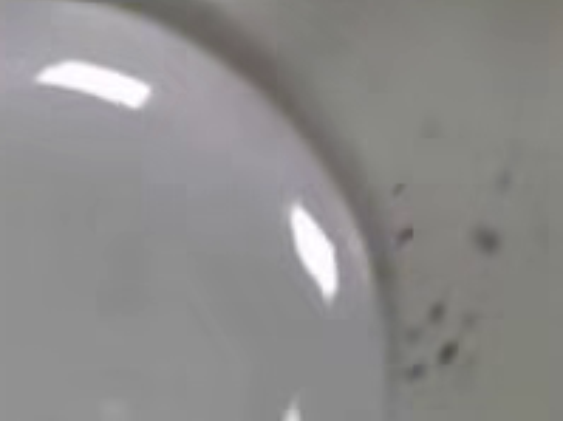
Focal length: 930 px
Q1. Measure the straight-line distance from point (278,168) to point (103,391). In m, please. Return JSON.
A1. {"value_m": 0.122}

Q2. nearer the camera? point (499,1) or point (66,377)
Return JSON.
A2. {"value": "point (66,377)"}

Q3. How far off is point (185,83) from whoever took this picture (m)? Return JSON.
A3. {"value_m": 0.381}

